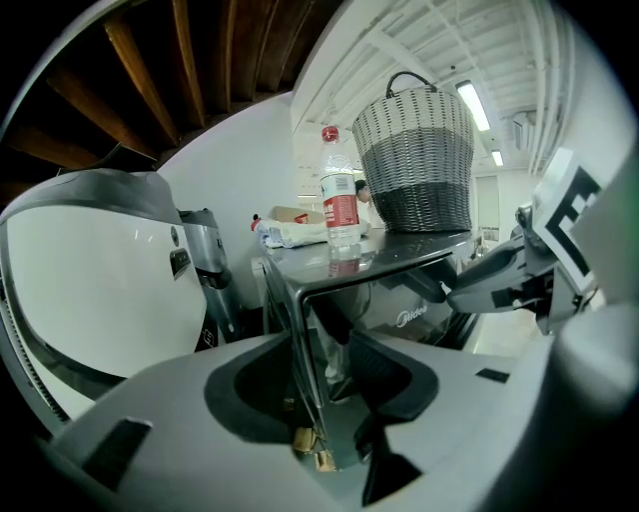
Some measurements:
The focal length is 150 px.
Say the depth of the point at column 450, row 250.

Depth: 15.3 centimetres.

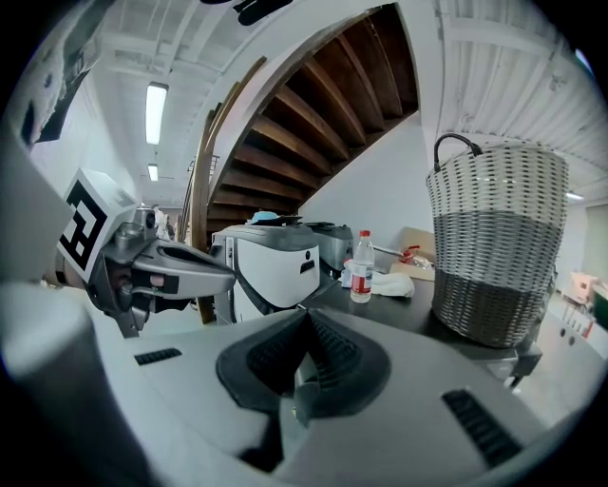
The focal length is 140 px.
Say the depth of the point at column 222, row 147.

Depth: 114.8 centimetres.

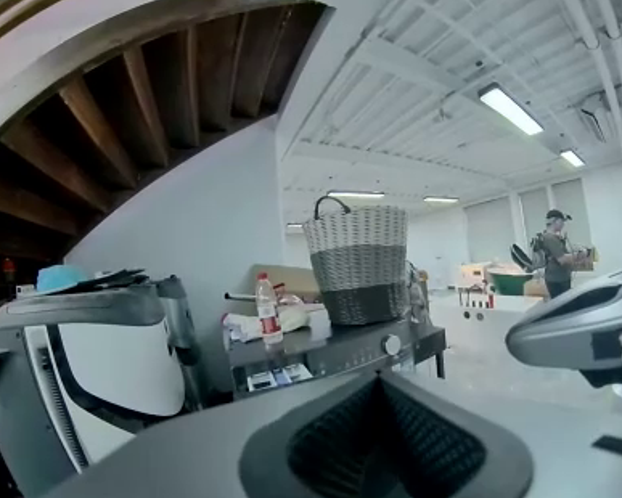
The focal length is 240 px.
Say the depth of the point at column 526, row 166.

Depth: 321.7 centimetres.

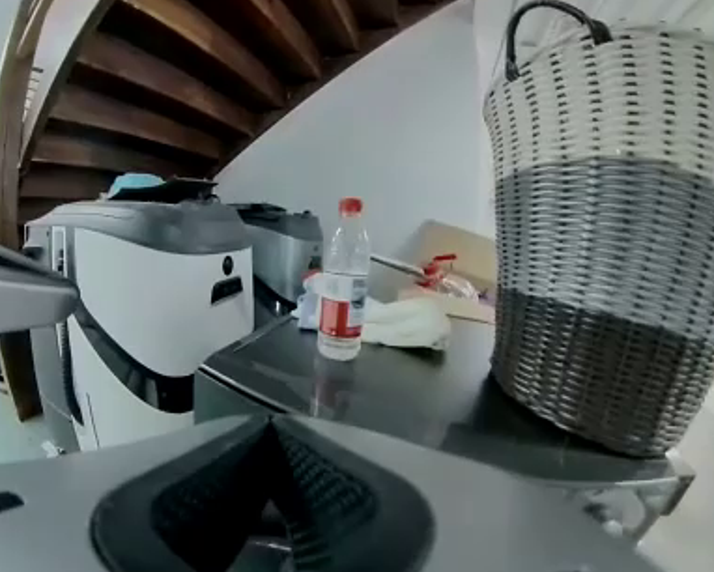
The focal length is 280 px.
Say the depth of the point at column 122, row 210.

Depth: 45.6 centimetres.

